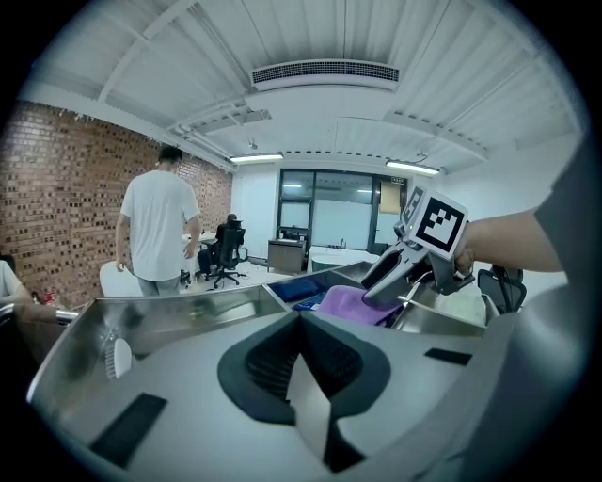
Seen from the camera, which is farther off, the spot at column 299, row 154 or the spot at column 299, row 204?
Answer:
spot at column 299, row 204
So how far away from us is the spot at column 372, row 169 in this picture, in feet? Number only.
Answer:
12
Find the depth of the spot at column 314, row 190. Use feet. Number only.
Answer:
14
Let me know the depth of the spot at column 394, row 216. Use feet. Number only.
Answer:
13
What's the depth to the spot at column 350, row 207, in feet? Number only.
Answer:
14
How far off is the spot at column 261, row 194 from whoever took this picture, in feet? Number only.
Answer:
14
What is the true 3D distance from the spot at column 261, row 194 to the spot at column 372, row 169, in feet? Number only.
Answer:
11
